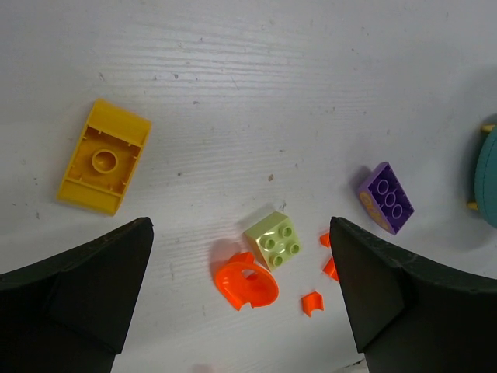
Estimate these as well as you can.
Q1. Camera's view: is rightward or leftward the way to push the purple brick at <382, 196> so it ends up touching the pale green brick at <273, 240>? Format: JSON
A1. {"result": "leftward"}

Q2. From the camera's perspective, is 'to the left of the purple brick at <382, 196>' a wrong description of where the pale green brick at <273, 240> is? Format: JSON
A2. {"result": "no"}

